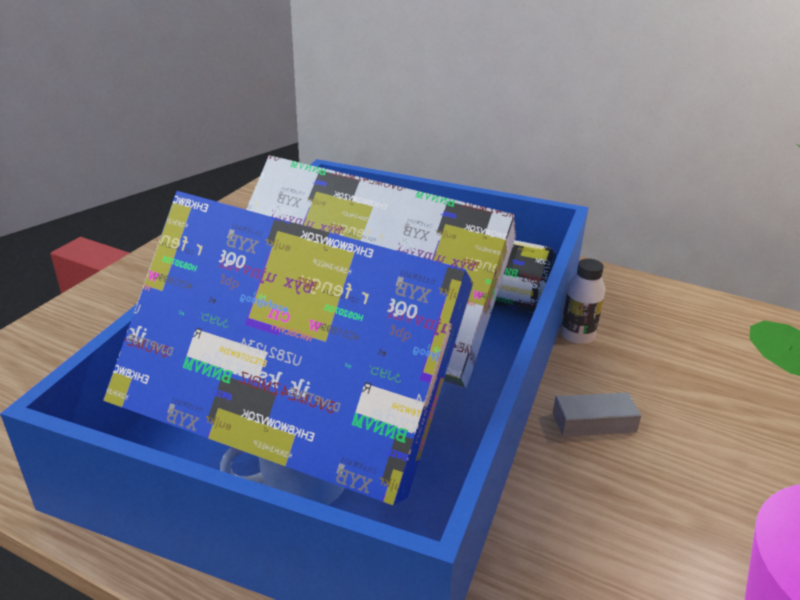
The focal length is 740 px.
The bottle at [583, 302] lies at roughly 0.89m from the camera.
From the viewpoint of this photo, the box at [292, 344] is 0.60m away.
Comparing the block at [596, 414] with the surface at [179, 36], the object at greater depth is the surface at [179, 36].
